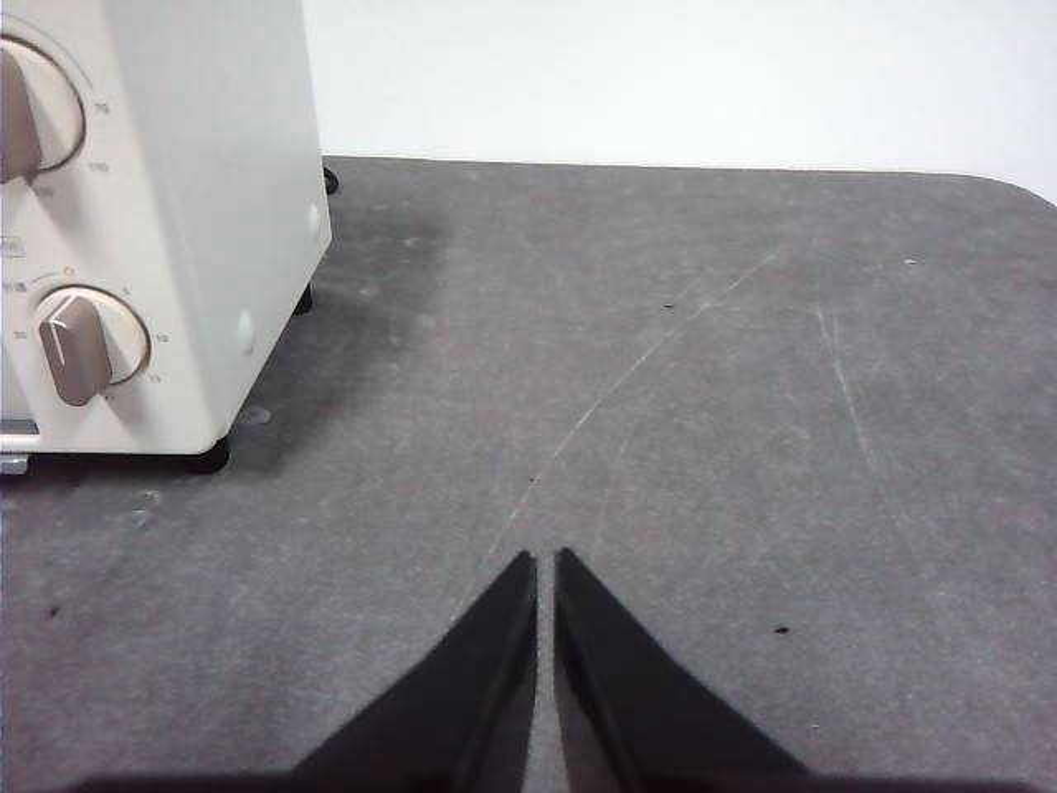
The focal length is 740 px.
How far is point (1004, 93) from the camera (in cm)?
65.0
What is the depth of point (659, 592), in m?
0.271
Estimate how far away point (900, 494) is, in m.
0.321
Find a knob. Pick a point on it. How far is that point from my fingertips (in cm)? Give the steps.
Where the fingertips would meet: pixel (547, 572), depth ≈ 12.3 cm
Knob: pixel (93, 337), depth ≈ 24.3 cm
Forward = object depth - fingertip depth = 24.3 - 12.3 = 12.0 cm
Right of the fingertips ≈ -14.7 cm
Down from the fingertips ≈ -4.8 cm
Distance = sqrt(forward^2 + right^2 + down^2) = sqrt(12.0^2 + (-14.7)^2 + (-4.8)^2) = 19.6 cm
